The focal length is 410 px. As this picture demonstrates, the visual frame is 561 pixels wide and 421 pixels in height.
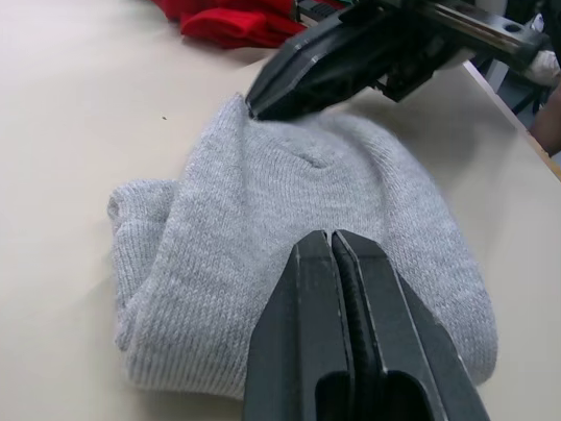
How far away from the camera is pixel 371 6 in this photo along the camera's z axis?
169mm

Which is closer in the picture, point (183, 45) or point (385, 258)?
point (385, 258)

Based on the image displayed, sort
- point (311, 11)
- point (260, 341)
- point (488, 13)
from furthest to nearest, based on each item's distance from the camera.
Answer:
point (311, 11), point (488, 13), point (260, 341)

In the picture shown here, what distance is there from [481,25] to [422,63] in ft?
0.097

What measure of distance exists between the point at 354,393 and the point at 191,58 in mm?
221

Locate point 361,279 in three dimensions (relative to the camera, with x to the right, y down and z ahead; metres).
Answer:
(0.014, 0.012, 0.071)

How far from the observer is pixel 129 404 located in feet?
0.277

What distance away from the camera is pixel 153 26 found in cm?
27.0

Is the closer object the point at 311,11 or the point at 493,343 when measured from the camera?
the point at 493,343

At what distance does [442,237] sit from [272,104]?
0.281 feet

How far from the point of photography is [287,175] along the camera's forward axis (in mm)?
131

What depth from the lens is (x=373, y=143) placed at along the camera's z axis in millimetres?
144

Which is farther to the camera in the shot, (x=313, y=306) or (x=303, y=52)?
(x=303, y=52)

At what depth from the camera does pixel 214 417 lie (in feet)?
0.274

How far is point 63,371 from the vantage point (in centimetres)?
8.9

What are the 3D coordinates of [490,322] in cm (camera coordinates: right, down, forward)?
(4.8, 2.6, 9.3)

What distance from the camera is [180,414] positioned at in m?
0.084

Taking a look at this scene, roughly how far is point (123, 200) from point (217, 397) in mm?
59

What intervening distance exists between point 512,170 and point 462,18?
77mm

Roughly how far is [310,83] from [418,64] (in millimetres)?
51

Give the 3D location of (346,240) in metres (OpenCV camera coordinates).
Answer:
(0.014, 0.006, 0.085)

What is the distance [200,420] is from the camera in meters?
0.084

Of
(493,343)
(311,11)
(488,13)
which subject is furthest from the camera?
(311,11)
